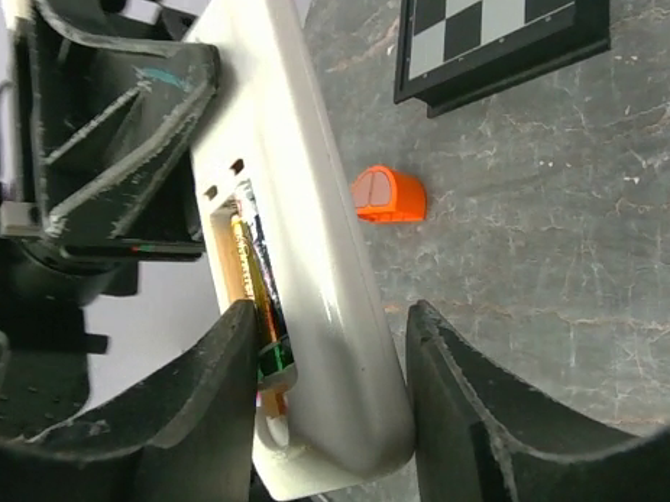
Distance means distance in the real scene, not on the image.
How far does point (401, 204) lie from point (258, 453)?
34.1 centimetres

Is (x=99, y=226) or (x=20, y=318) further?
(x=20, y=318)

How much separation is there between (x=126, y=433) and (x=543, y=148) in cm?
37.4

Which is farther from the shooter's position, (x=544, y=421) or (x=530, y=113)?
(x=530, y=113)

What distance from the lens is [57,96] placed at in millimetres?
206

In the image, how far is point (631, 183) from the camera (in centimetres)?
34.6

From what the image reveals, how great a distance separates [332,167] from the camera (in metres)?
0.147

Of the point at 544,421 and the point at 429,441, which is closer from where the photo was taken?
the point at 544,421

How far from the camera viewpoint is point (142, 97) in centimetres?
17.3

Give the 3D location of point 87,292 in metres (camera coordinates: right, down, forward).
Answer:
(-0.115, 0.019, 0.291)

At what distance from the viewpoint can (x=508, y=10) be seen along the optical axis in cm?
39.6

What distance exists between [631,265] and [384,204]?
19.0 cm

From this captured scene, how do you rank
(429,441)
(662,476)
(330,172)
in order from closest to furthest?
(662,476) → (429,441) → (330,172)

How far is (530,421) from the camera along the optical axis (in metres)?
0.078

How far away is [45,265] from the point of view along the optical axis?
264mm

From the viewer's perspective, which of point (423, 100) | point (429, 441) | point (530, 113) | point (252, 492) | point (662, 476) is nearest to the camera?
point (662, 476)

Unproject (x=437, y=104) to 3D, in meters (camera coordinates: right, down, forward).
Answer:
(0.080, -0.114, 0.485)

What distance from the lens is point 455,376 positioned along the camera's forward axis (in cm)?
9.7

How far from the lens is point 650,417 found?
1.028 ft

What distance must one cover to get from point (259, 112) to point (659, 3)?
0.306 meters

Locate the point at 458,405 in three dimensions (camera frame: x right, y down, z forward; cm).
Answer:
(1.7, 2.1, 8.6)

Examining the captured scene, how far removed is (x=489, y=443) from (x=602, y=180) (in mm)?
328

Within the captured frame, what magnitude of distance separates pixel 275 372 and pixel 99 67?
0.396 feet
